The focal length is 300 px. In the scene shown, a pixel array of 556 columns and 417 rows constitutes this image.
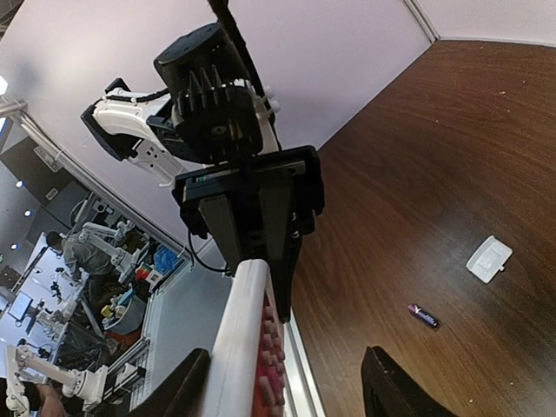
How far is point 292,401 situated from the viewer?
13.33 inches

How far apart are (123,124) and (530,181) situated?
537 millimetres

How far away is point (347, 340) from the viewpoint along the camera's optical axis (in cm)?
35.0

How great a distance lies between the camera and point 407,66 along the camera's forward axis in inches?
29.61

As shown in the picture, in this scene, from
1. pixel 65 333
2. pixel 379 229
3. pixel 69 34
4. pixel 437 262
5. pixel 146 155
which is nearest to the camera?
pixel 437 262

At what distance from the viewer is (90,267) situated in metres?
2.849

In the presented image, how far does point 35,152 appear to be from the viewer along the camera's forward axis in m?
0.701

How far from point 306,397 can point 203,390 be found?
0.327 metres

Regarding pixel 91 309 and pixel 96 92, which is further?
pixel 91 309

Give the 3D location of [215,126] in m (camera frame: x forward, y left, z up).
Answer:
(0.129, 0.031, 0.037)

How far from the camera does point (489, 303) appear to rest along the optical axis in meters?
0.246

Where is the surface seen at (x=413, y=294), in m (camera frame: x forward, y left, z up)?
(0.326, -0.160, -0.108)

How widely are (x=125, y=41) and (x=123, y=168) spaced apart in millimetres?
348

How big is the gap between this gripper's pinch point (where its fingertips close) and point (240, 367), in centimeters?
2.0

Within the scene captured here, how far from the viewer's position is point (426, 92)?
56.1 centimetres

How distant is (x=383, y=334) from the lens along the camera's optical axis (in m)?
0.320

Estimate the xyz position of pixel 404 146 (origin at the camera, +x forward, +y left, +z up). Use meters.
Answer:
(0.514, -0.229, 0.113)

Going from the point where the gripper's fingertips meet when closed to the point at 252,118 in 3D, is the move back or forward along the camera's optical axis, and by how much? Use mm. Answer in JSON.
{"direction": "forward", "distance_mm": 39}

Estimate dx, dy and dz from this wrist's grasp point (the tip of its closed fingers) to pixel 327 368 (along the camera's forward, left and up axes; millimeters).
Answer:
(249, -57, -156)

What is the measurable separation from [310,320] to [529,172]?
0.376 meters

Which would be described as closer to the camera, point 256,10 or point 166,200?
point 256,10

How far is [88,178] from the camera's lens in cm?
71.3

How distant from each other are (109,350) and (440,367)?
3.508 m

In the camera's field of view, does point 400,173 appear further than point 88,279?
No

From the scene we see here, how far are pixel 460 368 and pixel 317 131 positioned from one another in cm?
67.2

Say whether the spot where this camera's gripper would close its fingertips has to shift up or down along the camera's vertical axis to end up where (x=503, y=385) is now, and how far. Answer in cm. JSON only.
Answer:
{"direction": "down", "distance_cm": 11.1}

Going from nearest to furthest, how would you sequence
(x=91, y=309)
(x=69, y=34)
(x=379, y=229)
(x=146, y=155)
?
1. (x=379, y=229)
2. (x=146, y=155)
3. (x=69, y=34)
4. (x=91, y=309)
